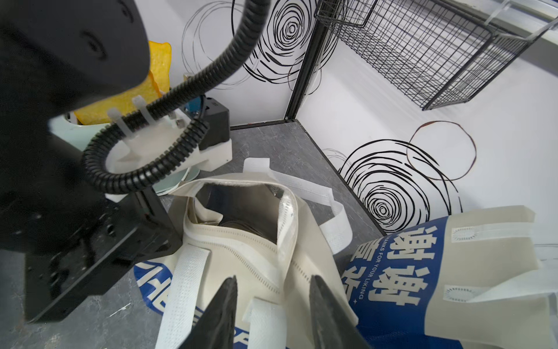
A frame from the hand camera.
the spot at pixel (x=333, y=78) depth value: 23 inches
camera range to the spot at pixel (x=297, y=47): 23 inches
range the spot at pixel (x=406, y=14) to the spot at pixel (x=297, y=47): 11 inches
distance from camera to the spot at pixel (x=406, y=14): 15 inches
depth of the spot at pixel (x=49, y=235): 4 inches
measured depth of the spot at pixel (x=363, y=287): 11 inches
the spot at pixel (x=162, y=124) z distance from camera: 5 inches
